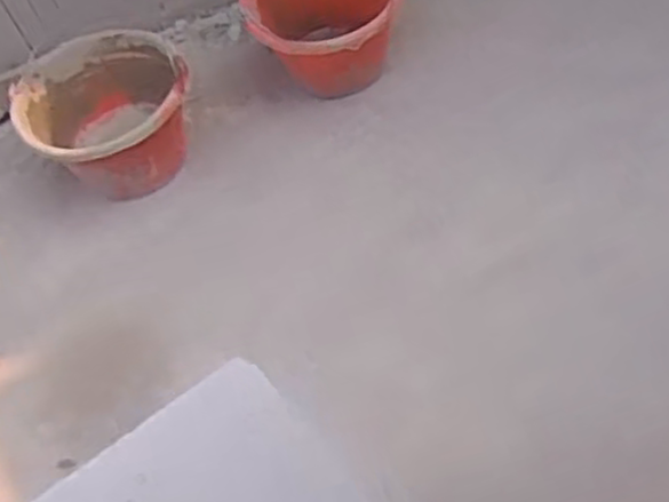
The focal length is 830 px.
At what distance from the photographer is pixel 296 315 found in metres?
1.128

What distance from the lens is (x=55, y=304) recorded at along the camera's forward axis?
1.183m

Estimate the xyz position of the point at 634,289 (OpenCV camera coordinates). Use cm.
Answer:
(42.3, 5.4, 113.2)

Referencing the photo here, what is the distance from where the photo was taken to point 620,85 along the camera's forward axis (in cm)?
129.5

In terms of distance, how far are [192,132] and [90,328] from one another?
1.086ft

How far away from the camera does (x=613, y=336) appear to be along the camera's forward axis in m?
1.113

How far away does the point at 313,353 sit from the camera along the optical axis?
1112 millimetres

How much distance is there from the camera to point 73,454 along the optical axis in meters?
1.064

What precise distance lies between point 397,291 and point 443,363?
0.387ft

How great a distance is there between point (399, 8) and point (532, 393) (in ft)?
1.971

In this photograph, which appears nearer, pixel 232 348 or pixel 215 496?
pixel 215 496

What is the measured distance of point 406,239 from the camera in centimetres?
119.0

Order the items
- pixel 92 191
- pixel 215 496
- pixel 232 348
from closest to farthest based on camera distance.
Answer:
pixel 215 496 → pixel 232 348 → pixel 92 191

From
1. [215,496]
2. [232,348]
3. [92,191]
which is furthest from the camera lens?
[92,191]

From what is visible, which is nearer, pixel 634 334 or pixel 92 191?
pixel 634 334

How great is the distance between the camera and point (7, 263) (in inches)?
49.37

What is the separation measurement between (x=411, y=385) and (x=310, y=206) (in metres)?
0.302

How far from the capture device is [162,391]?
43.14 inches

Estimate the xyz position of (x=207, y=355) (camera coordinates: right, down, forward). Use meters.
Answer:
(-0.160, 0.133, 1.108)

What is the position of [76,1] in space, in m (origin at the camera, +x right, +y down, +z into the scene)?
(-0.411, -0.404, 1.371)

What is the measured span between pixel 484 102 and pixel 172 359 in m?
0.629

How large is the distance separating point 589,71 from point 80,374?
35.37 inches
